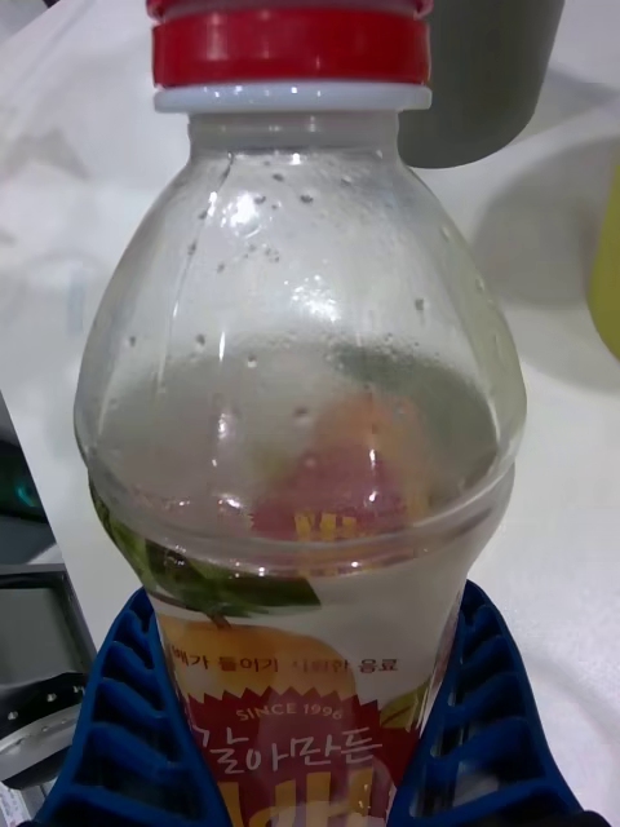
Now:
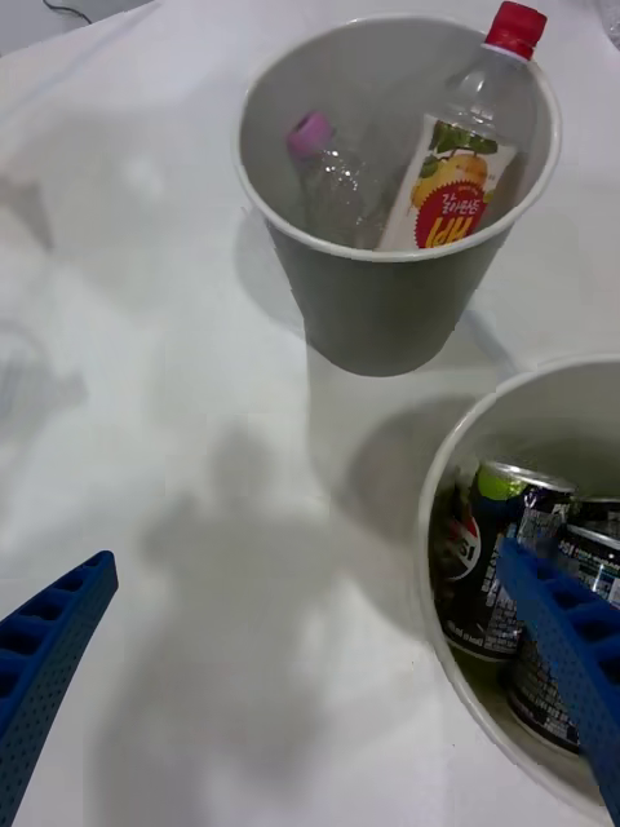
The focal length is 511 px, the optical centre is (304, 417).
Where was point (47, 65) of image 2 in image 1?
[41, 36]
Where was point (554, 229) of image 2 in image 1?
out of view
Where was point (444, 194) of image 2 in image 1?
out of view
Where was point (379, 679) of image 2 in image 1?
[593, 449]
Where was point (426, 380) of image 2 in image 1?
[526, 142]
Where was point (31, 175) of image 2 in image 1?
[50, 125]
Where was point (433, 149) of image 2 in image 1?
out of view
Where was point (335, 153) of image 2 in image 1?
out of view
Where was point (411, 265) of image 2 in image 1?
out of view
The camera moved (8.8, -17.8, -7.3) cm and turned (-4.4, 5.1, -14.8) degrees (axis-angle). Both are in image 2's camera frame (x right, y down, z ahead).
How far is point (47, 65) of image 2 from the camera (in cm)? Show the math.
In image 1: (41, 36)
Lens distortion: too large to triangulate
Depth ≈ 70.4 cm
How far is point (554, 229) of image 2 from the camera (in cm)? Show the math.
In image 1: out of view, so can't triangulate
Depth ≈ 53.9 cm
